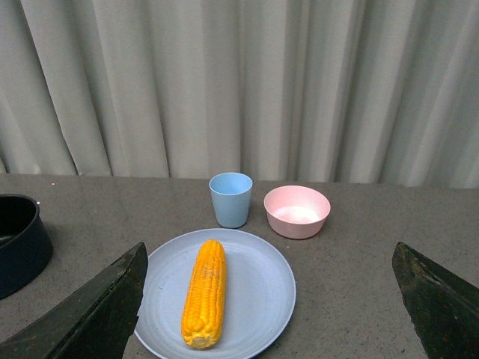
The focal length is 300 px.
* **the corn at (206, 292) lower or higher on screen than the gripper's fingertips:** lower
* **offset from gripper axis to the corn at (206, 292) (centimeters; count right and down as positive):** -5.0, 23.0
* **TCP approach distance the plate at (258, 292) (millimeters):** 212
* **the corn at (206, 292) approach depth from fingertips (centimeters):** 17.3
